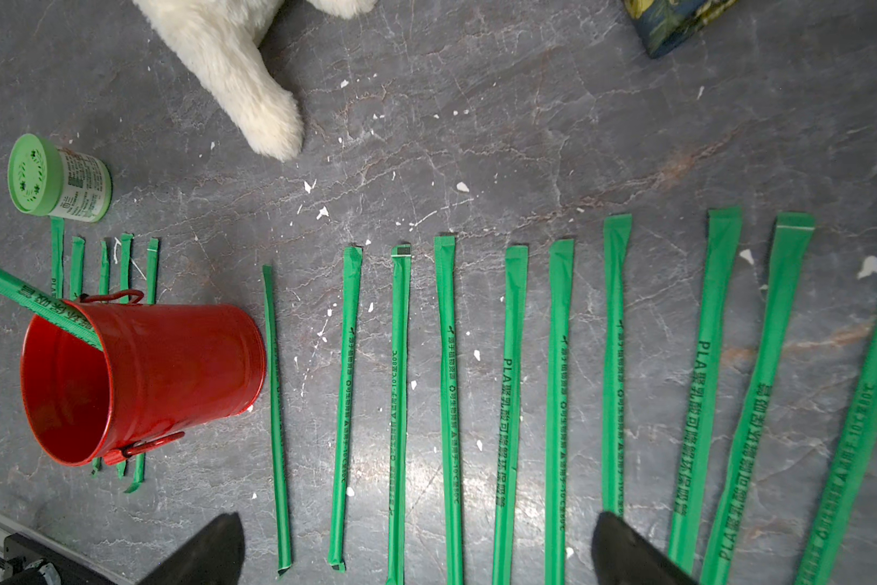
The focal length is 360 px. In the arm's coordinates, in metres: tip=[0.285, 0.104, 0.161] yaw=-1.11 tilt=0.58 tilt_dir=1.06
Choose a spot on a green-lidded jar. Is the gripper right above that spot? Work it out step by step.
Green-lidded jar: pixel (59, 177)
Going straight down, the gripper lands at: (505, 410)
Offset right in the image ≈ -0.394 m
Offset up in the image ≈ 0.174 m
Image right, in the arm's axes = (cos(yaw), sin(yaw)) = (cos(-1.11), sin(-1.11)) = (0.445, -0.896)
Image up, in the arm's axes = (-sin(yaw), cos(yaw)) = (0.896, 0.445)
Move = offset right × image right + offset up × image up = -0.394 × (0.445, -0.896) + 0.174 × (0.896, 0.445) = (-0.019, 0.430) m
Target = tip + move = (0.285, 0.104) + (-0.019, 0.430) = (0.266, 0.534) m
Distance to move = √((-0.019)² + 0.430²) = 0.430 m
Lined up (within 0.02 m)? 0.430 ≥ 0.02, so no
